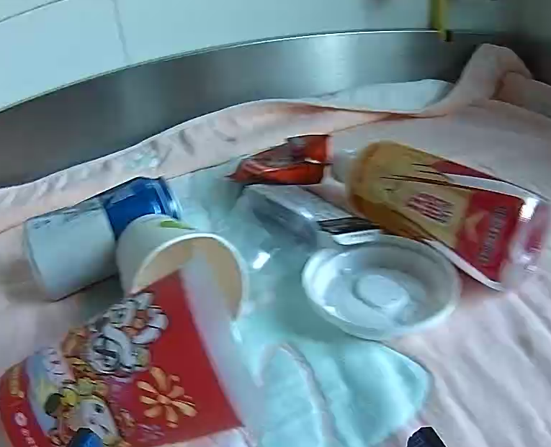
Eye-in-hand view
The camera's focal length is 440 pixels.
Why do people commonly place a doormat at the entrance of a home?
A doormat helps to remove dirt and moisture from shoes before people enter.

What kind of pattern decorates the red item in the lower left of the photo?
Cartoon figures and a golden flower

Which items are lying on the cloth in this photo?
Can, cups, bottle, wrapper, white lid-like dish, clear plastic item

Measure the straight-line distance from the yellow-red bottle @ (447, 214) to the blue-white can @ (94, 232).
Approximately 228 mm.

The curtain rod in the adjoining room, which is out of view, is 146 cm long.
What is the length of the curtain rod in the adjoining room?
146 cm

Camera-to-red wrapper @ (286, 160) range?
Approximately 388 mm.

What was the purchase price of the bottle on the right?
The photo cannot show that

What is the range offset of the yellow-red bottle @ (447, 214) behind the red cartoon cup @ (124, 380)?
Approximately 109 mm.

